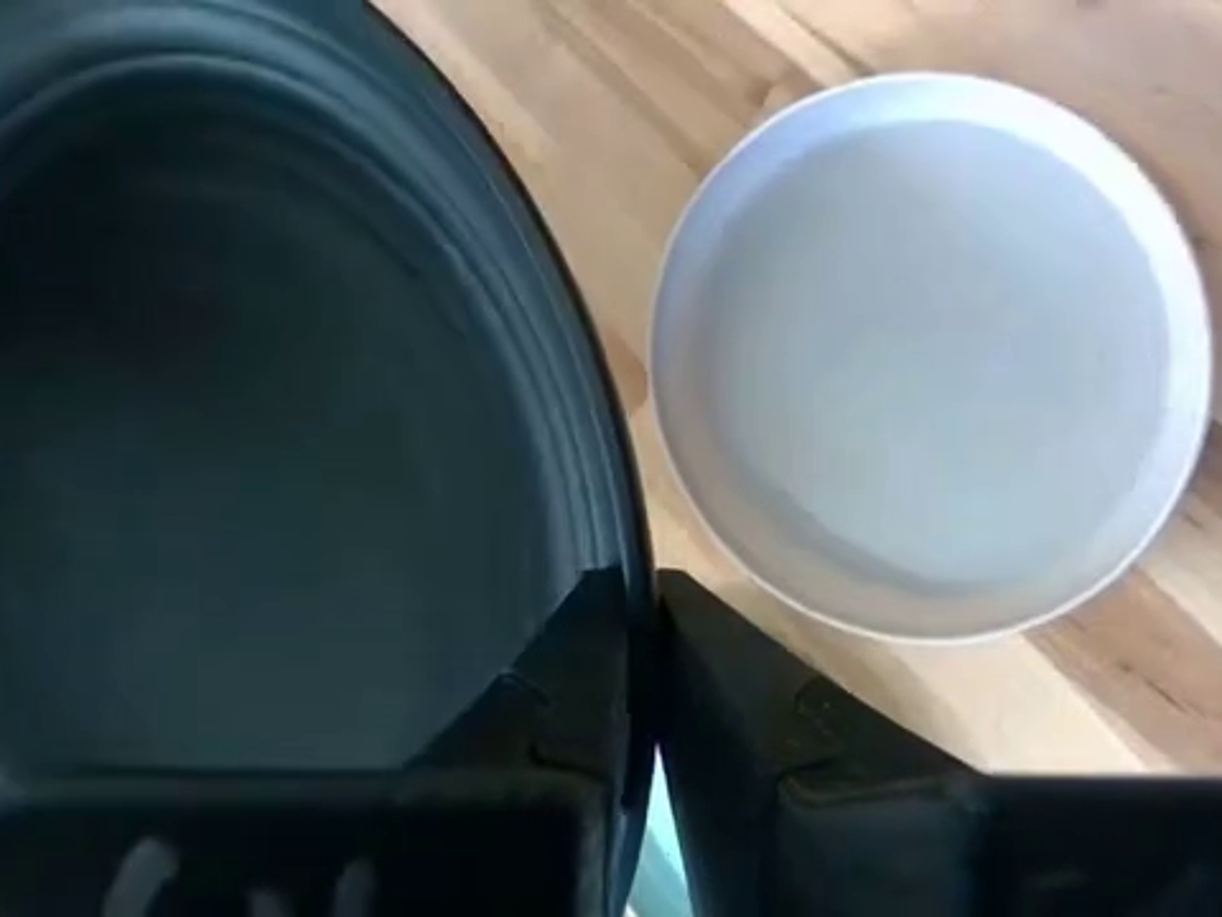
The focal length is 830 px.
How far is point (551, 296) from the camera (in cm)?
9.9
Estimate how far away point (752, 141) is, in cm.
29.0
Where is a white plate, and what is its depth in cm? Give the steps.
Pixel: (930, 334)
Endpoints: (931, 75), (931, 640)
Apparent size = 640 - 75 = 565 px
Physical size ≈ 18.8 cm
Distance from the camera = focal length * physical size / apparent size = 830 * 18.8 / 565 = 27.6 cm
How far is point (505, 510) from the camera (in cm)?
12.2
